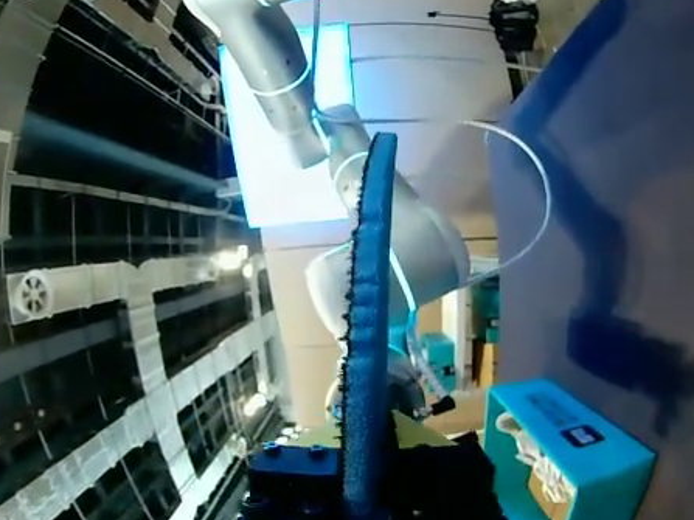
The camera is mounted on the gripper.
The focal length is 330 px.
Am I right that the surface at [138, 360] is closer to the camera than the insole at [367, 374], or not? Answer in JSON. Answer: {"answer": false}
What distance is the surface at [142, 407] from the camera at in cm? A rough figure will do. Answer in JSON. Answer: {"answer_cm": 377}
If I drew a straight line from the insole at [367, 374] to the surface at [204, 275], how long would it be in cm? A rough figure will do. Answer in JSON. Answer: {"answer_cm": 614}
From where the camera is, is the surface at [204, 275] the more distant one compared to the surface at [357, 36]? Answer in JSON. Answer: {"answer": true}
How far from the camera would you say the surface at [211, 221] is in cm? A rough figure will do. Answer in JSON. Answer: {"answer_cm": 600}
